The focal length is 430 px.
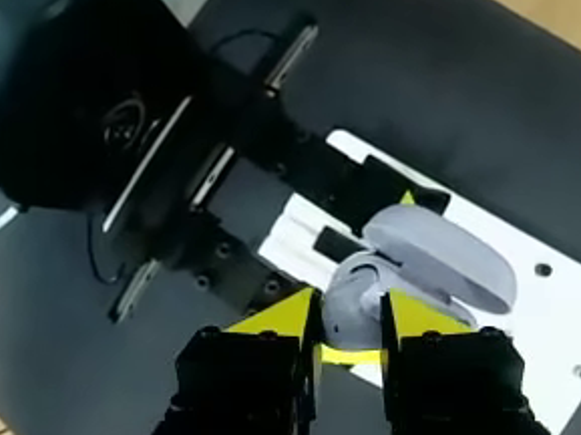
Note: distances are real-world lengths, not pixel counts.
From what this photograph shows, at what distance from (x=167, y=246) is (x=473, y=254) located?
0.323 feet

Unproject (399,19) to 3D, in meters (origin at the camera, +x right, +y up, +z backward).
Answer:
(0.091, 0.171, -0.332)

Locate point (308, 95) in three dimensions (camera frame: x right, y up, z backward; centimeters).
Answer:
(1.4, 10.0, -34.1)

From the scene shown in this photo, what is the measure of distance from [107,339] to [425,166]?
313 millimetres

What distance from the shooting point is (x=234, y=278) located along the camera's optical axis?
143 mm

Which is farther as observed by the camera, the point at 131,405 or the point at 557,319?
the point at 131,405

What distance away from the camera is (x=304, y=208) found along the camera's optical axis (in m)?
0.33

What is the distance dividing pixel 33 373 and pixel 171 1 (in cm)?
38.7

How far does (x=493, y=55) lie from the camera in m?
0.32

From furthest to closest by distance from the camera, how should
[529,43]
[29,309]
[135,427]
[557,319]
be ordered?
[29,309] > [135,427] > [529,43] > [557,319]

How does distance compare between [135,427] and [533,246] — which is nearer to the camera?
[533,246]

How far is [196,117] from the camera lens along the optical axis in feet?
0.46

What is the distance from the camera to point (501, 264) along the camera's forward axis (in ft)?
0.35

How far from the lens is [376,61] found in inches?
13.10

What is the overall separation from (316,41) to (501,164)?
0.19 metres

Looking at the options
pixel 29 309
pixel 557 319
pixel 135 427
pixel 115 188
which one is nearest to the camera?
pixel 115 188

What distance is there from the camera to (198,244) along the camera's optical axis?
14.5 centimetres

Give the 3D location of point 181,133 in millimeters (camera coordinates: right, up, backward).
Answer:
(-38, 27, -141)

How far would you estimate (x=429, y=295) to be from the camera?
0.12 m

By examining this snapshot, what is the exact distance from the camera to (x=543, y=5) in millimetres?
1017

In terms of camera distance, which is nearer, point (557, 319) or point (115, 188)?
point (115, 188)

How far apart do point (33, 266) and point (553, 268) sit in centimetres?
46.9

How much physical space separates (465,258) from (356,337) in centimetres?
3.6
